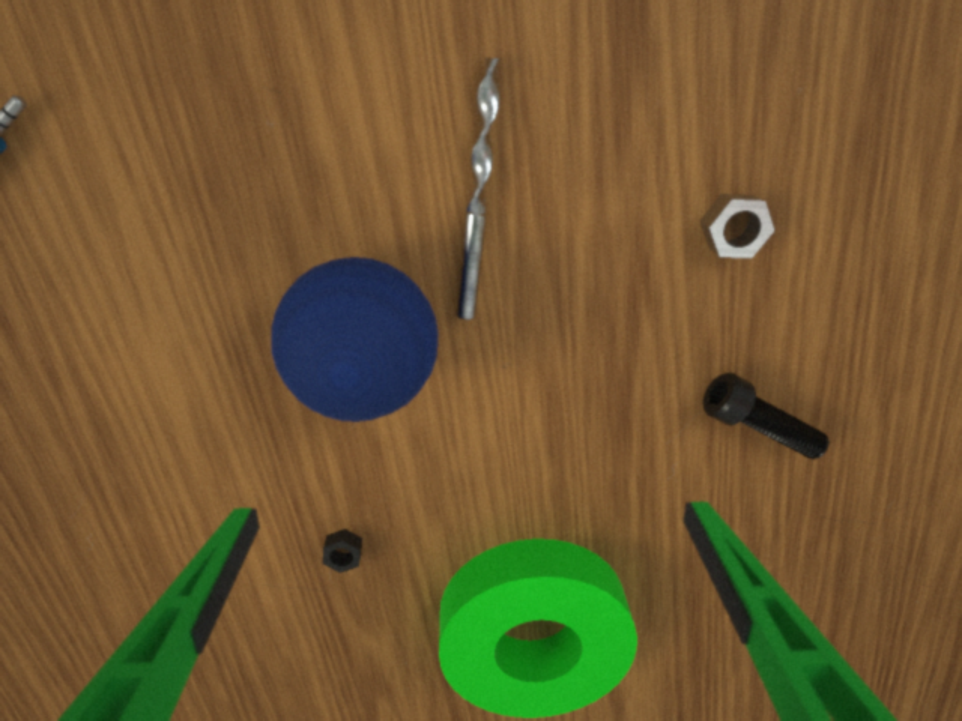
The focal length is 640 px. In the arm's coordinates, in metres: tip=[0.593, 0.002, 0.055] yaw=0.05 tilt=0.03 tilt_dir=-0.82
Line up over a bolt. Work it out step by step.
Bolt: at (759, 415)
Going straight down, the gripper lands at: (464, 342)
Error right in the image ≈ 0.092 m
Error up in the image ≈ -0.022 m
Image right, in the arm's axes = (cos(yaw), sin(yaw)) = (cos(0.05), sin(0.05)) = (0.999, 0.050)
Image up, in the arm's axes = (-sin(yaw), cos(yaw)) = (-0.050, 0.999)
Move = error right × image right + error up × image up = 0.092 × (0.999, 0.050) + (-0.022) × (-0.050, 0.999) = (0.093, -0.017) m
Goal = tip + move = (0.593, 0.002) + (0.093, -0.017) = (0.686, -0.015) m
Length of the move = √(0.093² + (-0.017)²) = 0.095 m
Lined up before the move (within 0.02 m)? 0.095 ≥ 0.02, so no
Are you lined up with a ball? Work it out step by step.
Ball: at (353, 338)
Going straight down, the gripper lands at: (464, 342)
Error right in the image ≈ -0.027 m
Error up in the image ≈ 0.020 m
Image right, in the arm's axes = (cos(yaw), sin(yaw)) = (cos(0.05), sin(0.05)) = (0.999, 0.050)
Image up, in the arm's axes = (-sin(yaw), cos(yaw)) = (-0.050, 0.999)
Move = error right × image right + error up × image up = -0.027 × (0.999, 0.050) + 0.020 × (-0.050, 0.999) = (-0.028, 0.019) m
Goal = tip + move = (0.593, 0.002) + (-0.028, 0.019) = (0.565, 0.021) m
Length of the move = √((-0.028)² + 0.019²) = 0.034 m
Lined up (within 0.02 m)? 0.034 ≥ 0.02, so no
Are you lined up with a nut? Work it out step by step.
Nut: at (750, 233)
Going straight down, the gripper lands at: (464, 342)
Error right in the image ≈ 0.082 m
Error up in the image ≈ 0.034 m
Image right, in the arm's axes = (cos(yaw), sin(yaw)) = (cos(0.05), sin(0.05)) = (0.999, 0.050)
Image up, in the arm's axes = (-sin(yaw), cos(yaw)) = (-0.050, 0.999)
Move = error right × image right + error up × image up = 0.082 × (0.999, 0.050) + 0.034 × (-0.050, 0.999) = (0.080, 0.038) m
Goal = tip + move = (0.593, 0.002) + (0.080, 0.038) = (0.673, 0.040) m
Length of the move = √(0.080² + 0.038²) = 0.089 m
Lined up (within 0.02 m)? 0.089 ≥ 0.02, so no
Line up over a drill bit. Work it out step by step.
Drill bit: at (477, 199)
Going straight down, the gripper lands at: (464, 342)
Error right in the image ≈ 0.004 m
Error up in the image ≈ 0.045 m
Image right, in the arm's axes = (cos(yaw), sin(yaw)) = (cos(0.05), sin(0.05)) = (0.999, 0.050)
Image up, in the arm's axes = (-sin(yaw), cos(yaw)) = (-0.050, 0.999)
Move = error right × image right + error up × image up = 0.004 × (0.999, 0.050) + 0.045 × (-0.050, 0.999) = (0.002, 0.045) m
Goal = tip + move = (0.593, 0.002) + (0.002, 0.045) = (0.595, 0.047) m
Length of the move = √(0.002² + 0.045²) = 0.045 m
Lined up before the move (within 0.02 m)? 0.045 ≥ 0.02, so no
